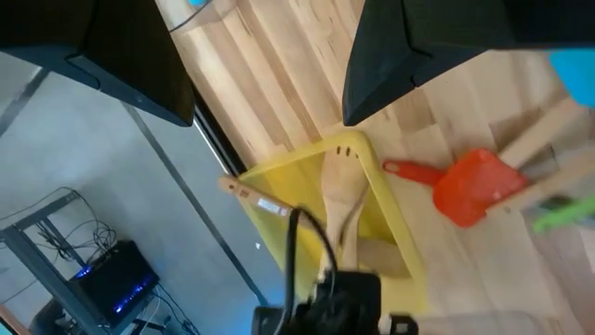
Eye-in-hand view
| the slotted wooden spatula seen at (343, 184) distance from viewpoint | 38 centimeters |
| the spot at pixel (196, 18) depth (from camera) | 39 centimeters |
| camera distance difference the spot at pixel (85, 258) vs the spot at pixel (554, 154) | 216 centimeters |
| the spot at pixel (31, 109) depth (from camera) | 222 centimeters |
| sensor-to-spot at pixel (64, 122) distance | 213 centimeters |
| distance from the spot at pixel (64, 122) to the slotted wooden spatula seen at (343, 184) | 246 centimeters |
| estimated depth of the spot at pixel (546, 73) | 27 centimeters |
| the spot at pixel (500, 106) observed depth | 30 centimeters |
